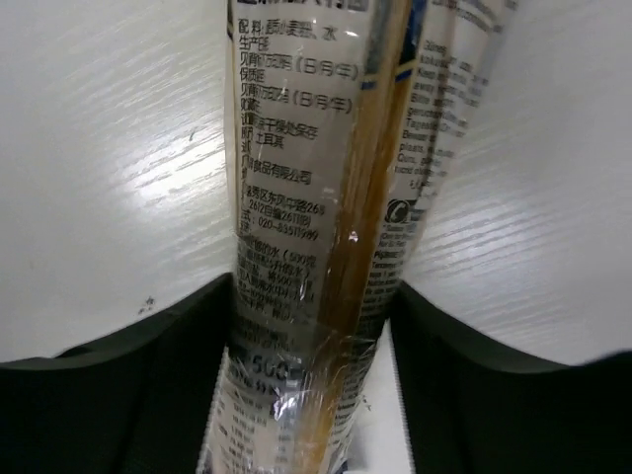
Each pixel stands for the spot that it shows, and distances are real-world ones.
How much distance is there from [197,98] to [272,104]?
50mm

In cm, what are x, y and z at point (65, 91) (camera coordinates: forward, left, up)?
(13.3, 9.0, 5.0)

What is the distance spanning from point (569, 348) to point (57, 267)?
8.63 inches

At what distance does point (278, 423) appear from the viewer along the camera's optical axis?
0.129 meters

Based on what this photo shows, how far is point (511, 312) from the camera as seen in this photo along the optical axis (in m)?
0.160

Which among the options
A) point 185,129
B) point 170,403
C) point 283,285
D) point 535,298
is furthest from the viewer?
point 535,298

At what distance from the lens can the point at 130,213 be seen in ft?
0.490

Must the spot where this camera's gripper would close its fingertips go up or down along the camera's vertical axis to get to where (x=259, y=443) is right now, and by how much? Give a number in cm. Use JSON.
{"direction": "down", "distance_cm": 5.2}

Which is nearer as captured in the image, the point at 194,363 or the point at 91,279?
the point at 194,363

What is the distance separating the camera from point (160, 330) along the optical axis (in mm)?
91

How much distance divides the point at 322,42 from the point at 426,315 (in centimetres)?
7.2

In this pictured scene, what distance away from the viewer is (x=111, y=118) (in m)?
0.136

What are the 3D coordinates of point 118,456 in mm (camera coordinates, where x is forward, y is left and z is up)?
(71, 39, -41)

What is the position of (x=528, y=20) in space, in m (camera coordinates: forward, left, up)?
(0.120, -0.064, 0.067)

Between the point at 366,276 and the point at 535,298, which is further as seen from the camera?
the point at 535,298

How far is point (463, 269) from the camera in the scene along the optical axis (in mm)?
153

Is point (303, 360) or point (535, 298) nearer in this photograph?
point (303, 360)

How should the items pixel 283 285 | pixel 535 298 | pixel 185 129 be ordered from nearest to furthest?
1. pixel 283 285
2. pixel 185 129
3. pixel 535 298

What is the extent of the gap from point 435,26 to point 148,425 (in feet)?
0.357

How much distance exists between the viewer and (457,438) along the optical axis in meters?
0.073

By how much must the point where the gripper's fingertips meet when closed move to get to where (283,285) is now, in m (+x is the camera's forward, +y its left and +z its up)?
(-0.037, 0.006, 0.004)

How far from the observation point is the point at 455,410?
7.4 centimetres

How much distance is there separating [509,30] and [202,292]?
0.418ft

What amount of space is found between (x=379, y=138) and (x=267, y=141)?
0.029 metres

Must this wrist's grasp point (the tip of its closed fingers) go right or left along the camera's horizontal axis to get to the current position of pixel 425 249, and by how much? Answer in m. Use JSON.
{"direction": "right", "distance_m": 0.045}

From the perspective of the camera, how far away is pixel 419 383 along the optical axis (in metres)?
0.103

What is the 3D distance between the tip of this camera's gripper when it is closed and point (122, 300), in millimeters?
82
